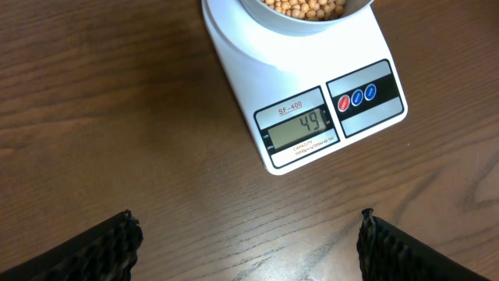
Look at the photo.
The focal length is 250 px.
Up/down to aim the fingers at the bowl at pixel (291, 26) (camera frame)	up
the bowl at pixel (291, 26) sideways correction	right by 2.9 centimetres
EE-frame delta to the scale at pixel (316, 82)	right by 5.9 centimetres, up by 1.9 centimetres, forward by 15.8 centimetres
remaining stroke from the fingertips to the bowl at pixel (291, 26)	11.9 centimetres
